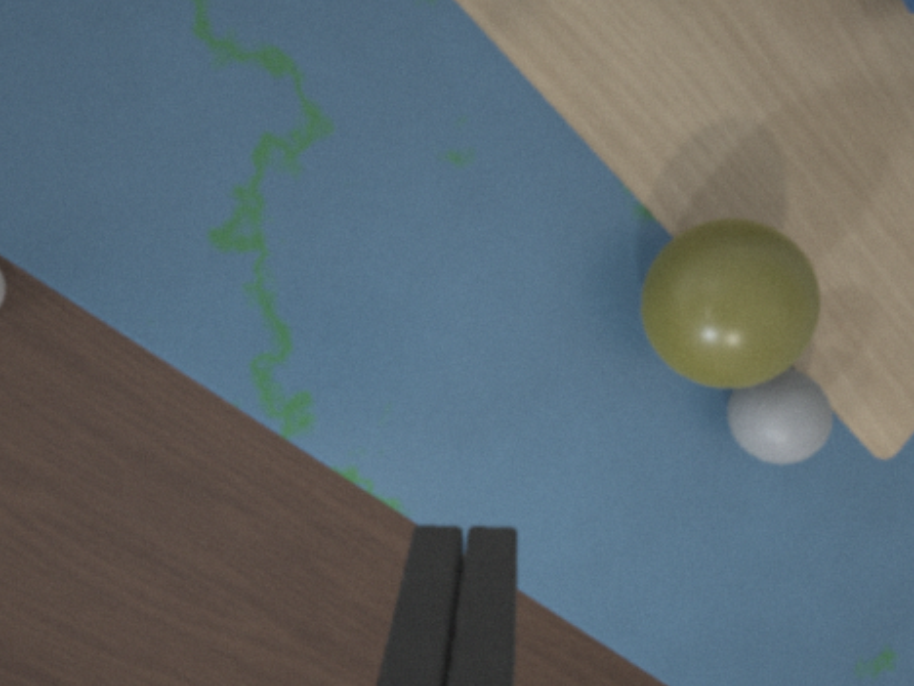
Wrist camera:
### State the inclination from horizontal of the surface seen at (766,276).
23°

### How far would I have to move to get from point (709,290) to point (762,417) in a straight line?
2.9 in

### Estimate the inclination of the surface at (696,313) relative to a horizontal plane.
51°

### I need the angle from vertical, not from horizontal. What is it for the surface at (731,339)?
55°

